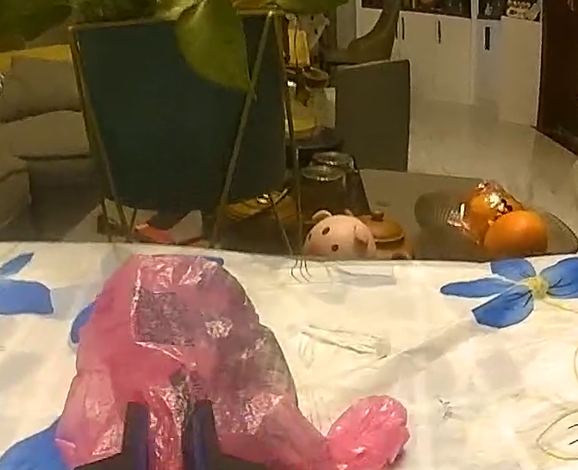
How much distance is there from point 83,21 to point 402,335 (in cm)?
30.4

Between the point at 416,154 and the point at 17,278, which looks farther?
the point at 416,154

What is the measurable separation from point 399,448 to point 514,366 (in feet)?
0.25

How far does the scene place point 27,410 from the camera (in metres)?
0.19

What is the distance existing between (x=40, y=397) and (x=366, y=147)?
1820mm

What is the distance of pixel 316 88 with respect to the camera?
841 mm

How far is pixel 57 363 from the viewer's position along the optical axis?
21.9 centimetres

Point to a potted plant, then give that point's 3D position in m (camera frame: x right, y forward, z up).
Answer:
(162, 73), at (-0.087, 0.369, 0.119)

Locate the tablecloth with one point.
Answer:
(557,461)

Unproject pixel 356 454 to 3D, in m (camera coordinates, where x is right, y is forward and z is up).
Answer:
(0.025, 0.170, -0.073)

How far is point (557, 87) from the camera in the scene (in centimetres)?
360.4

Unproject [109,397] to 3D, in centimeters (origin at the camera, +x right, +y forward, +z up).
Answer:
(-4.2, 11.9, -3.9)

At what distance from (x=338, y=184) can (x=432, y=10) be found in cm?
430.3

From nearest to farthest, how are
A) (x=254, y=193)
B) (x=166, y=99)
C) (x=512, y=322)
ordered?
1. (x=512, y=322)
2. (x=166, y=99)
3. (x=254, y=193)

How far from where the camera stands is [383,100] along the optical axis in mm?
1911

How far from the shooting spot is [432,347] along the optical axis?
9.43 inches

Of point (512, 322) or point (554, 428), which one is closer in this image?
point (554, 428)

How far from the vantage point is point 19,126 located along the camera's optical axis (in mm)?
1549

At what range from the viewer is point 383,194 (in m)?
0.82

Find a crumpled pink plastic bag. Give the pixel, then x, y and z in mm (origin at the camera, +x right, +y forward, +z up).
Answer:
[196,347], at (-23, 129, -28)
